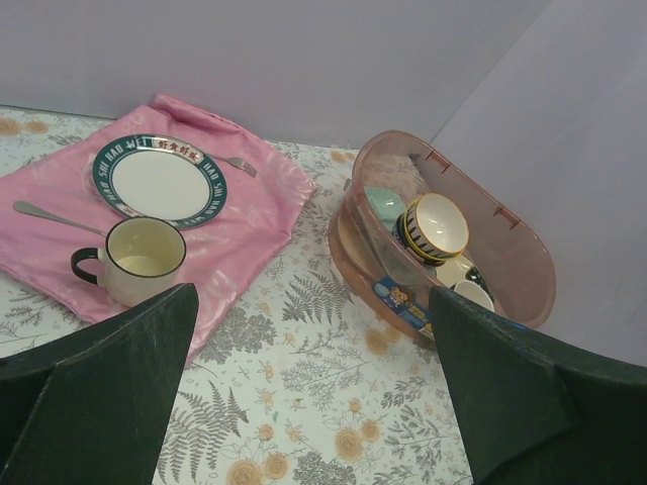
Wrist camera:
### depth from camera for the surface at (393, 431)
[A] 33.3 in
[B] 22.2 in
[B]

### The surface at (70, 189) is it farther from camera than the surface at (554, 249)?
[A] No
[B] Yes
[A]

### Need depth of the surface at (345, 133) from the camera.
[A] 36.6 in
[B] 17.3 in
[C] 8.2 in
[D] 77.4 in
[A]

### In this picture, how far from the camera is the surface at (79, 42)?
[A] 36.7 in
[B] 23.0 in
[B]

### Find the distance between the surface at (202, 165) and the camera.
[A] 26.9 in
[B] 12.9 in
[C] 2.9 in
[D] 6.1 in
[A]

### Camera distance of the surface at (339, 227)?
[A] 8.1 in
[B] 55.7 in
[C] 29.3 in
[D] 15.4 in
[C]

